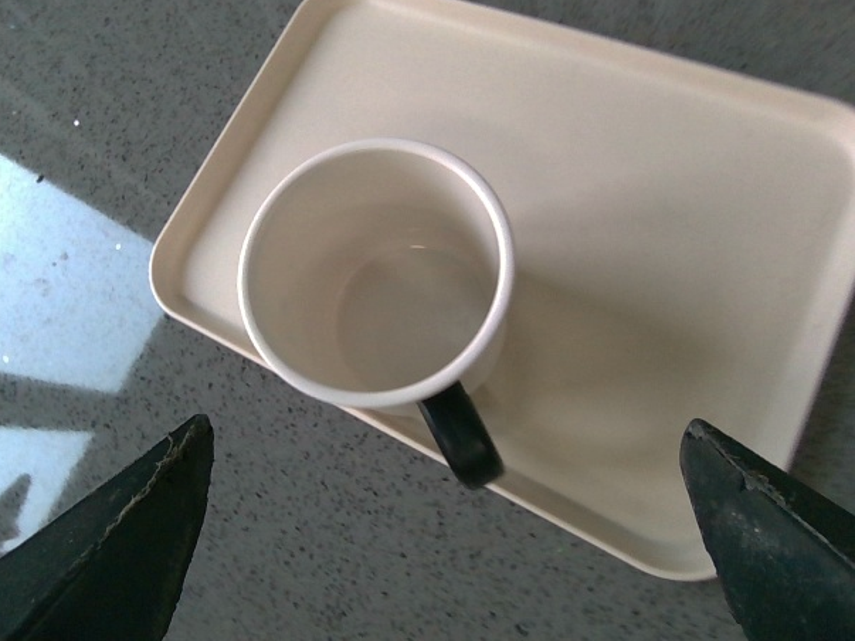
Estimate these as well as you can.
Prompt: The mug at pixel column 377, row 271 sits on which side of the fingers, left or right?
Response: Left

Prompt: How far off is the mug at pixel column 377, row 271 from whoever took this picture (inches)?
Response: 11.0 inches

